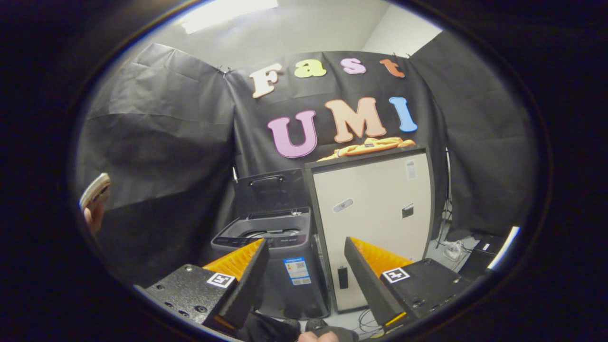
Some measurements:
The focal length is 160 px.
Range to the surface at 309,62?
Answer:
84.8 centimetres
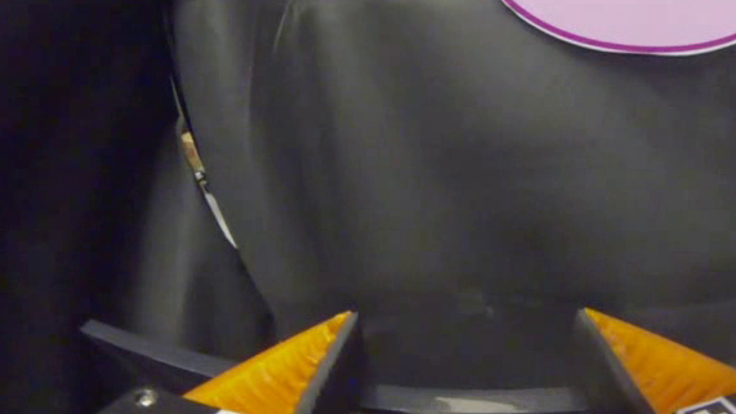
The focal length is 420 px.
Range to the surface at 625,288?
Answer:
32.6 centimetres
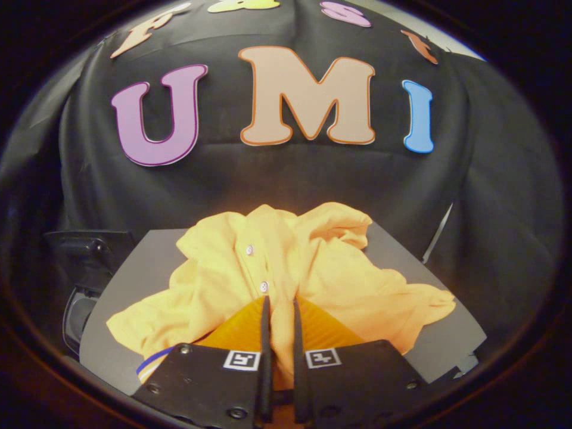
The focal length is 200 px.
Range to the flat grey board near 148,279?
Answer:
17.0 centimetres
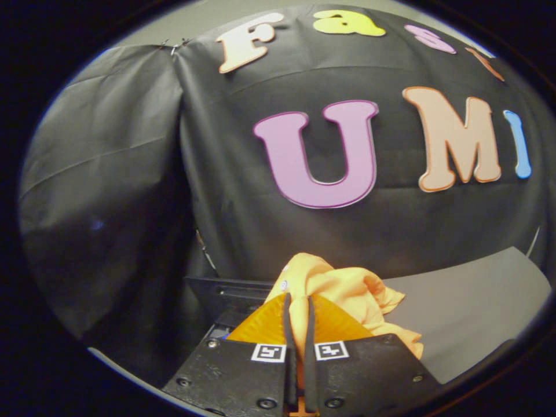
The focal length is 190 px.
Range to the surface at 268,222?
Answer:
54.0 centimetres
